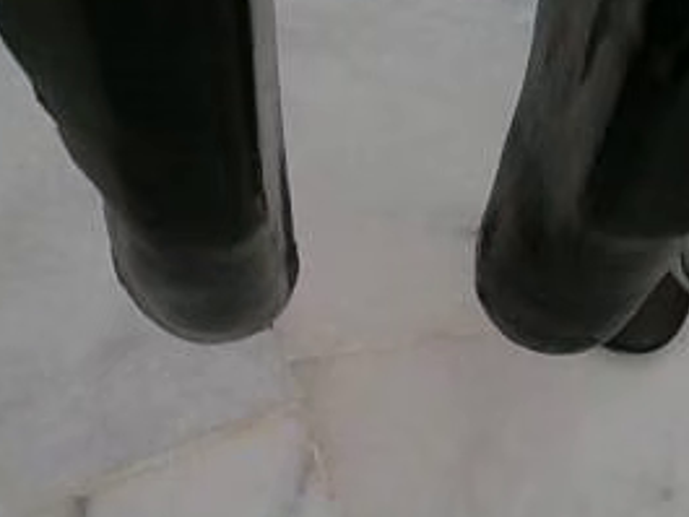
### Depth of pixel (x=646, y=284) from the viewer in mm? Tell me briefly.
Around 82 mm.

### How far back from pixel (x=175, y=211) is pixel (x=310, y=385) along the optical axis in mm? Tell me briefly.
My estimate is 543 mm.

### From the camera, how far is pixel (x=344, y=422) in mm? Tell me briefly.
612 mm or so.

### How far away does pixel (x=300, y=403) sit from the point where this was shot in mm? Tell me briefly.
615 mm, roughly.

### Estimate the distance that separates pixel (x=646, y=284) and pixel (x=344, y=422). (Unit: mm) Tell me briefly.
Straight line: 539 mm.

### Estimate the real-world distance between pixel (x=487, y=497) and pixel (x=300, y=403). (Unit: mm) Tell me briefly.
Best guess: 126 mm.

